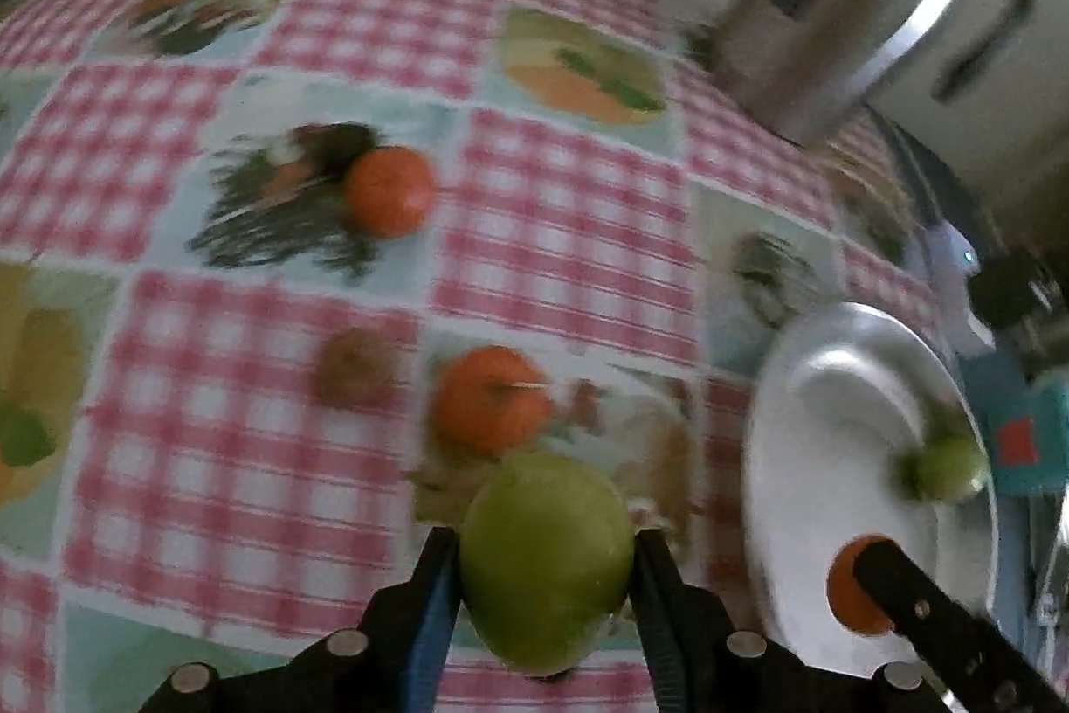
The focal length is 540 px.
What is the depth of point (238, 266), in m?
0.18
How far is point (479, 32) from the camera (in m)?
0.26
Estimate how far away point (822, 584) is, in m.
0.23
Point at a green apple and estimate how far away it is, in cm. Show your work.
Pixel: (547, 528)
Endpoints: (459, 547), (627, 583)
Size in pixels = sqrt((627 - 459)**2 + (583 - 547)**2) = 172 px
Actual size ~ 3.5 cm
Distance = focal length * actual size / size in pixels = 540 * 3.5 / 172 = 11.0 cm
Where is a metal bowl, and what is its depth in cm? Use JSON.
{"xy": [852, 390], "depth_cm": 26.7}
